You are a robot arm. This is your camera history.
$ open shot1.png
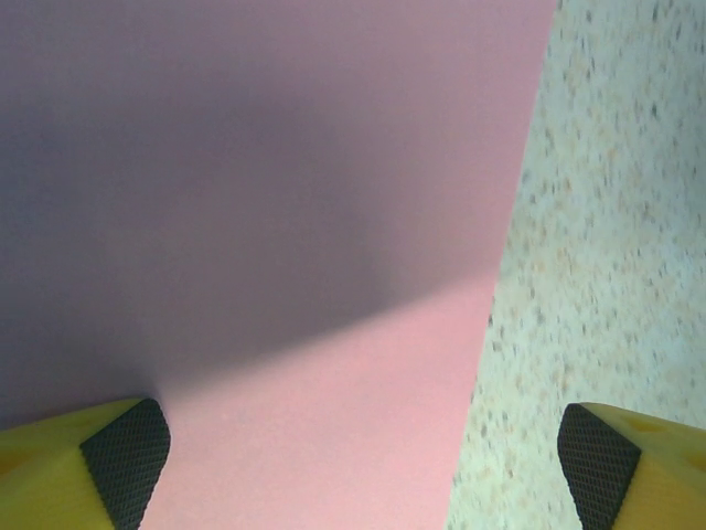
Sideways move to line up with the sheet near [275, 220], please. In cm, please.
left by 1.9 cm

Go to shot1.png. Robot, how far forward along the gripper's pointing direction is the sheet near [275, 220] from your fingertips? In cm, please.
2.3 cm

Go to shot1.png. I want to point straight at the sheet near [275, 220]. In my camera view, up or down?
up

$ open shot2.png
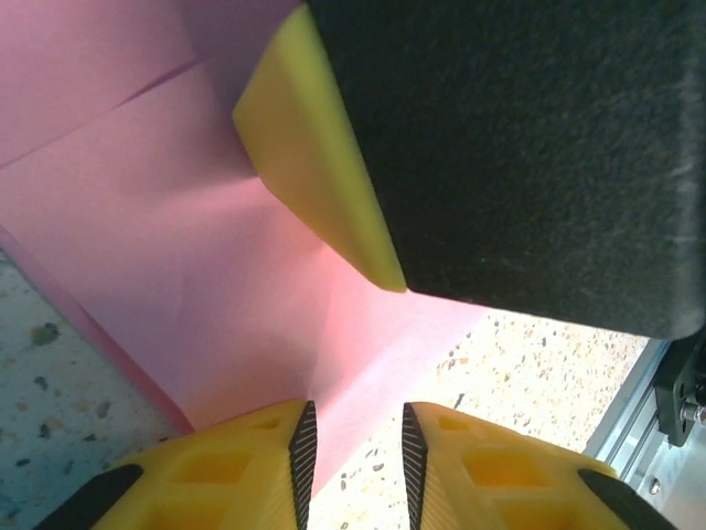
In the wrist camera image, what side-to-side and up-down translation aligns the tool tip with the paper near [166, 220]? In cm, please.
left by 3.4 cm and up by 4.6 cm

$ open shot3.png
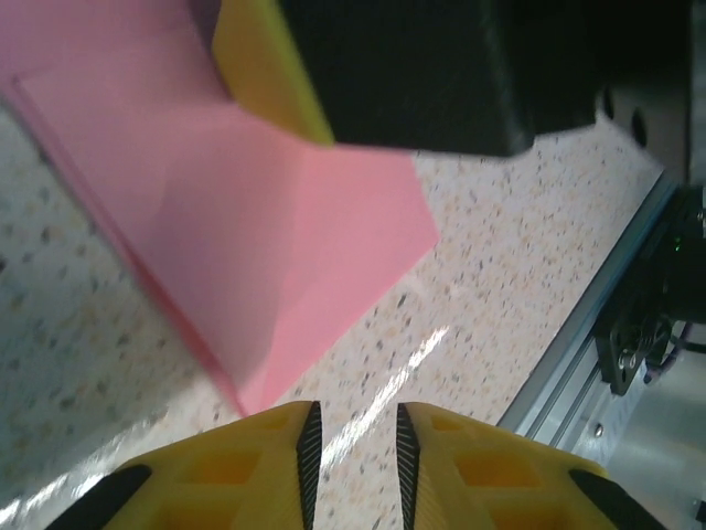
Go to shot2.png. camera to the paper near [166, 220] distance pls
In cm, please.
7.4 cm

